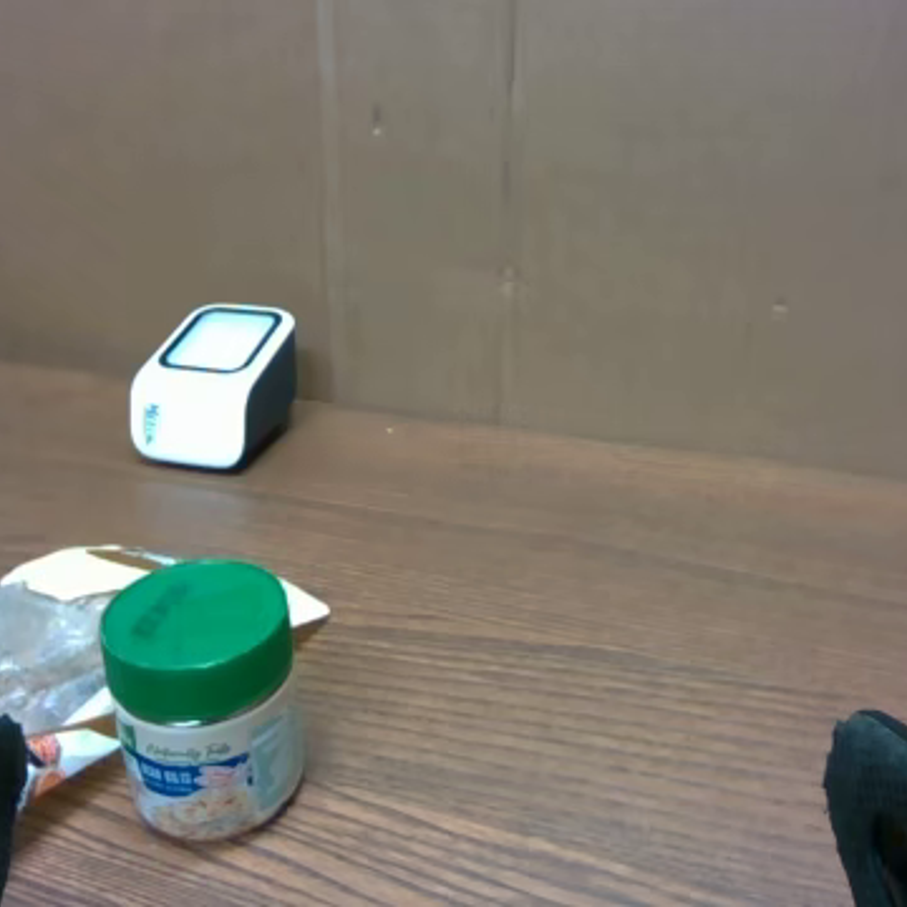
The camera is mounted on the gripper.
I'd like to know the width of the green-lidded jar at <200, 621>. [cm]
roughly 6.0 centimetres
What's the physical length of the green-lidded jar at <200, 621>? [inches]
3.9 inches end to end.
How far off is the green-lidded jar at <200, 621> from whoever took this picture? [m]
It's about 0.288 metres away.
